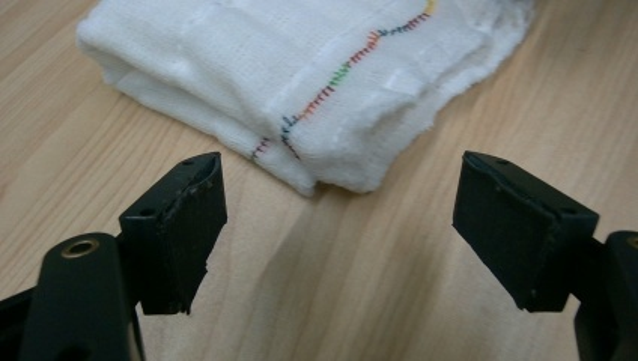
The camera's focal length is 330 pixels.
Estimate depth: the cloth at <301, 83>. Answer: 0.125 meters.
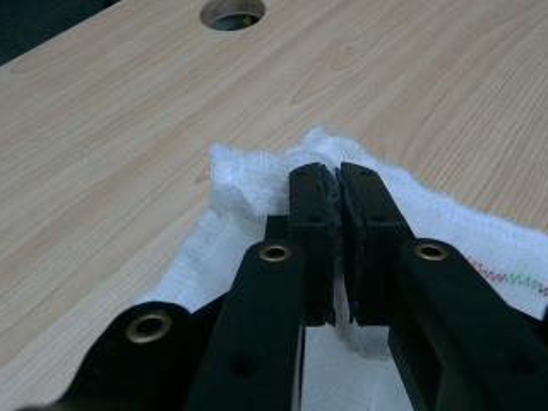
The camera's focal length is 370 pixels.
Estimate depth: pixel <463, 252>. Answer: 0.162 meters.
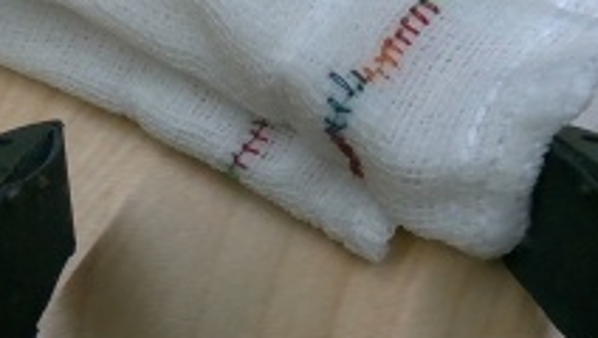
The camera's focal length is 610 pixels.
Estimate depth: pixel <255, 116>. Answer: 0.110 meters.
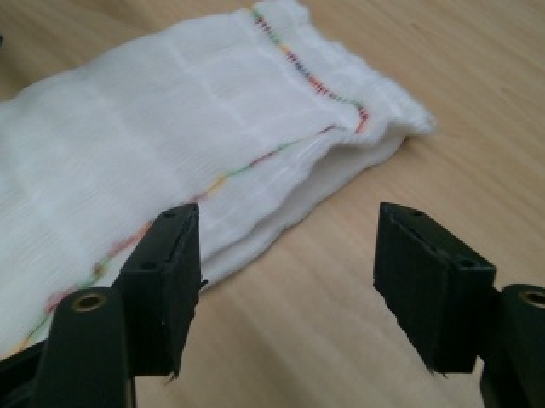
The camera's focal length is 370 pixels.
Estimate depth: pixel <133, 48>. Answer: 0.198 meters.
